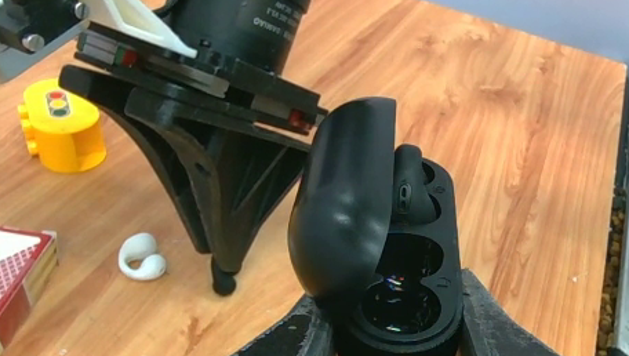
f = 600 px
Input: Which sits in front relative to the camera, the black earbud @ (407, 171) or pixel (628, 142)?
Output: black earbud @ (407, 171)
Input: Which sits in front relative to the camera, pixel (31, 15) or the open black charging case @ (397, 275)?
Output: open black charging case @ (397, 275)
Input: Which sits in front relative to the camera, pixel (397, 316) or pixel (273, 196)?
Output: pixel (397, 316)
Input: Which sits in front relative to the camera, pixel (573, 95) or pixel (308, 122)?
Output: pixel (308, 122)
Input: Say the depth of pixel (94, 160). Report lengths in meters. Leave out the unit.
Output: 0.406
